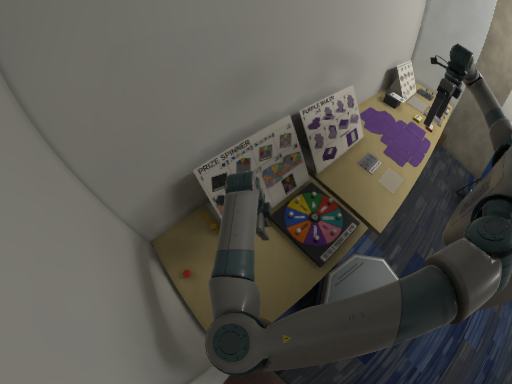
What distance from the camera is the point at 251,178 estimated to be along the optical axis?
0.480 m

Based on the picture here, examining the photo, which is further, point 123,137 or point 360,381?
point 360,381

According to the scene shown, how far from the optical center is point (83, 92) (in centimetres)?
33.0

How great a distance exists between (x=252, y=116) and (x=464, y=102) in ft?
9.025

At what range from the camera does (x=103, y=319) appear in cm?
22.9

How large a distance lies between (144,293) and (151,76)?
53.7cm

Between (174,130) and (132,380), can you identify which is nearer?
(132,380)

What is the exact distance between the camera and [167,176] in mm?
676

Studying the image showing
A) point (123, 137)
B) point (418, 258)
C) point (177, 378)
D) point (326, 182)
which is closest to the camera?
point (177, 378)

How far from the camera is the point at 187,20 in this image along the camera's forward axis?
0.376 meters

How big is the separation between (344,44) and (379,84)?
78.9 centimetres

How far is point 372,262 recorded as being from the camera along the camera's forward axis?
120.5cm

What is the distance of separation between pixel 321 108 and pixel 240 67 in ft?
1.418

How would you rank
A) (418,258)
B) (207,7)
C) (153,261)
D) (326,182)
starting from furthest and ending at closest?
(418,258)
(326,182)
(153,261)
(207,7)

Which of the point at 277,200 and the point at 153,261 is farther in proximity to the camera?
the point at 277,200

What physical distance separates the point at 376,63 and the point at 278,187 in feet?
3.680

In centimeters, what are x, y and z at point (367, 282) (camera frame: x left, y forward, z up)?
(-69.9, 113.7, -56.7)

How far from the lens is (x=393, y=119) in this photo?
117.5cm

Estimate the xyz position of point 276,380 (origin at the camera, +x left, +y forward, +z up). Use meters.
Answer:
(-0.119, 0.903, -1.095)

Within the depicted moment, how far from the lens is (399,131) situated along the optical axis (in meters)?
1.106

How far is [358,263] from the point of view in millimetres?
1213

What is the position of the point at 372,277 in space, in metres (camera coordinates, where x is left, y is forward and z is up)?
(-0.740, 1.150, -0.543)

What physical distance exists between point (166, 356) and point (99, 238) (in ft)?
0.987
